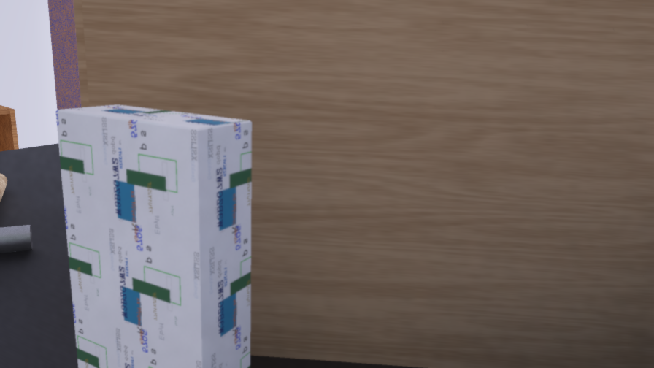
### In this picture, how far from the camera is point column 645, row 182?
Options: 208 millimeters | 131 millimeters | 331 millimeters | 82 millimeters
331 millimeters

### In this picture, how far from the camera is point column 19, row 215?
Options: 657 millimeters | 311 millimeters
657 millimeters

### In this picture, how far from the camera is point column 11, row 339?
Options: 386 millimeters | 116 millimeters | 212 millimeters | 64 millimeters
386 millimeters

